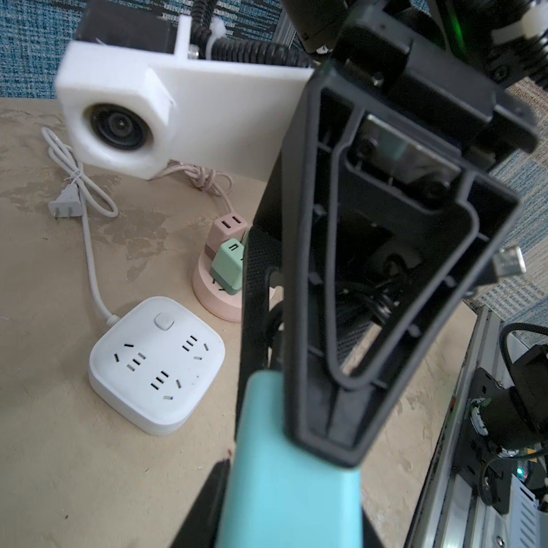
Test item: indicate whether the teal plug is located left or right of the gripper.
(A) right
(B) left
(B)
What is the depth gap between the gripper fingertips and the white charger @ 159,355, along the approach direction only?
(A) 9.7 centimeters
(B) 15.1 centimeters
(B)
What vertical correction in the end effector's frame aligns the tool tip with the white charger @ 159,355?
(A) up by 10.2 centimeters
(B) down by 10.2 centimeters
(B)
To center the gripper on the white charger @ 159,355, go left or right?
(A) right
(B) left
(B)
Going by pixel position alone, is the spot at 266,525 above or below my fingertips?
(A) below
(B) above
(A)
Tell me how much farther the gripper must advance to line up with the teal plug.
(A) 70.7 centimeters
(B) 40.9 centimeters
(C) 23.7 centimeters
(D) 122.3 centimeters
(C)
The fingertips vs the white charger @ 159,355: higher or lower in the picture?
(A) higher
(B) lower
(B)
